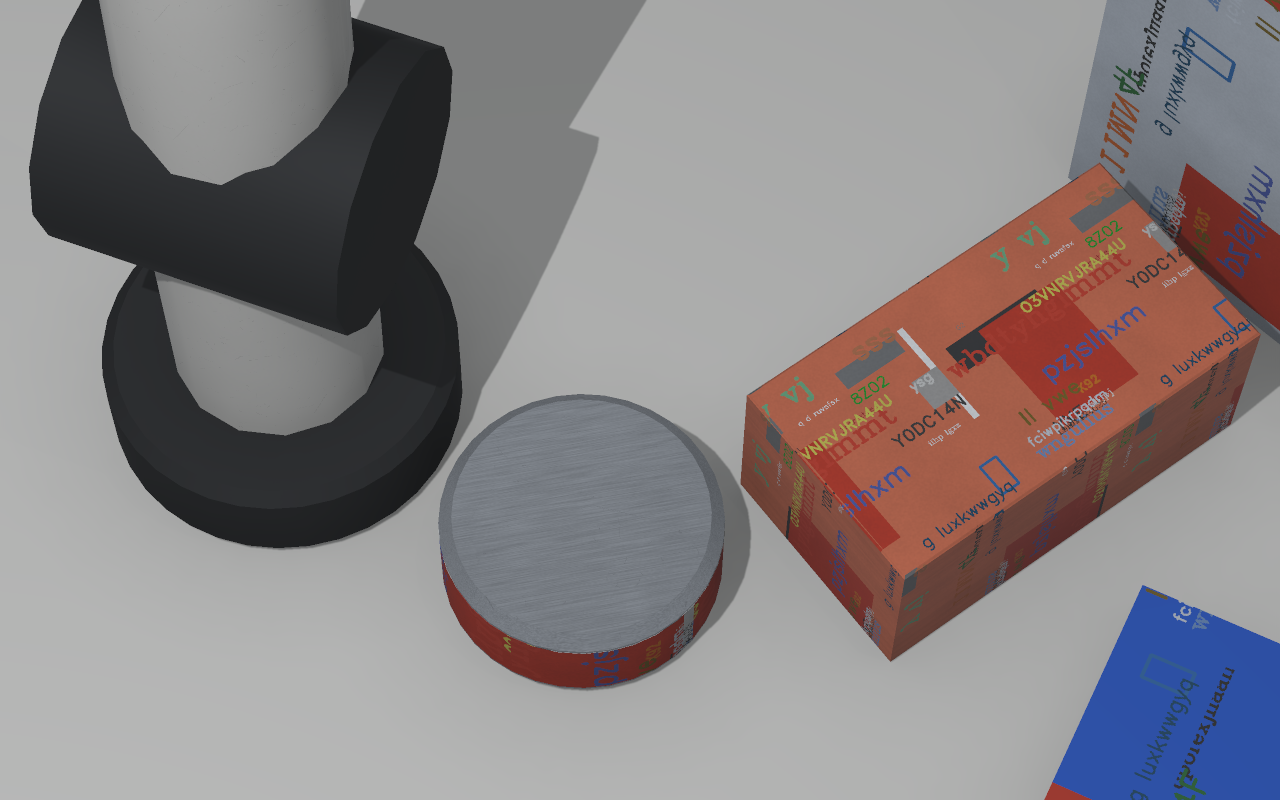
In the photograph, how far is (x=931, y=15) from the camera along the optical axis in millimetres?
1166

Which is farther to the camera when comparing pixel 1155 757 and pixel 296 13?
pixel 1155 757

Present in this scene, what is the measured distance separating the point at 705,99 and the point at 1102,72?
0.141 metres

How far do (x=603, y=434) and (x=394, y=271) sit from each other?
3.91 inches

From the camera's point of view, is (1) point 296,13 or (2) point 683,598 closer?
(1) point 296,13

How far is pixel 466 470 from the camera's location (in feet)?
3.434

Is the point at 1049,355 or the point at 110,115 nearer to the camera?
the point at 110,115

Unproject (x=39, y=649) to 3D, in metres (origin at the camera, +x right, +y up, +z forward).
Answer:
(-0.180, -0.075, 1.057)

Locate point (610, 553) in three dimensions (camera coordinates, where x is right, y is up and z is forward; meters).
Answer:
(-0.009, -0.045, 1.034)

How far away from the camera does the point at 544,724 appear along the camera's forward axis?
41.21 inches

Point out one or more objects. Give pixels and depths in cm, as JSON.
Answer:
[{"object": "can", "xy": [581, 540], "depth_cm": 103.6}]

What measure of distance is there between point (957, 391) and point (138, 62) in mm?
274

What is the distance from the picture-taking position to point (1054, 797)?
101.9cm

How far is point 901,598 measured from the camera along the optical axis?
3.333 ft

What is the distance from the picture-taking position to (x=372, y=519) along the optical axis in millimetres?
1069

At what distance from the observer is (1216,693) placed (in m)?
1.034

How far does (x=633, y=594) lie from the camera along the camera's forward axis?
1028mm

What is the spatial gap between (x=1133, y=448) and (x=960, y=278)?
0.237ft
